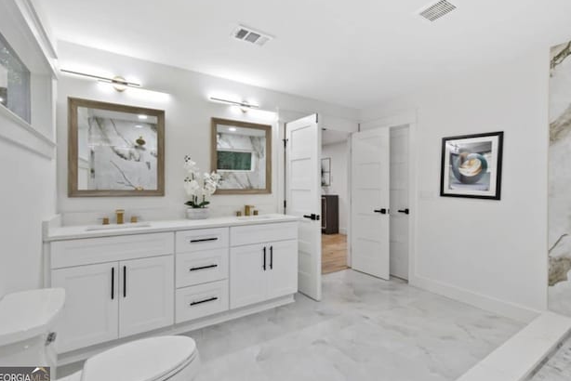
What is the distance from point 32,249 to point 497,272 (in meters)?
3.99

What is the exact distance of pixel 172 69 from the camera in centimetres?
293

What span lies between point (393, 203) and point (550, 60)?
228cm

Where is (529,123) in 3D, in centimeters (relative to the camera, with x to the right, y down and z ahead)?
(238, -66, 265)

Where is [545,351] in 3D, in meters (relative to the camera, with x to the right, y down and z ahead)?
(1.93, 1.20, 2.03)

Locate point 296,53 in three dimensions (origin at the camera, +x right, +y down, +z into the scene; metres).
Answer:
(0.10, -1.32, 2.64)

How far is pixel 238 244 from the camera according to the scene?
2754 millimetres

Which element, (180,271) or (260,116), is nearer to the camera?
(180,271)

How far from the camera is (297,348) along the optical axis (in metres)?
2.23

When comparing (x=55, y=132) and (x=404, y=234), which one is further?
(x=404, y=234)

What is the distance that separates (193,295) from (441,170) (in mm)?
3129

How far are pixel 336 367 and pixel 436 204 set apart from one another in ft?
7.78

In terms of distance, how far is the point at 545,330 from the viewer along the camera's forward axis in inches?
90.1

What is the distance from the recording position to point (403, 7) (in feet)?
6.43

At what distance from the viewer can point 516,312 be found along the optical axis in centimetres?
273

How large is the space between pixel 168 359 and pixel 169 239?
127cm

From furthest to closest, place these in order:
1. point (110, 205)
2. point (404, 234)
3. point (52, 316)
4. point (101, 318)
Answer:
point (404, 234)
point (110, 205)
point (101, 318)
point (52, 316)

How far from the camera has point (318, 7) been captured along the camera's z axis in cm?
197

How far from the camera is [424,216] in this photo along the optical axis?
3.57 meters

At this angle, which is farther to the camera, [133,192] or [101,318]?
[133,192]

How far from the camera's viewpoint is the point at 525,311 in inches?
105

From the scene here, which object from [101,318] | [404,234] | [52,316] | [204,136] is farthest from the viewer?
[404,234]

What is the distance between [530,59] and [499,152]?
2.99ft
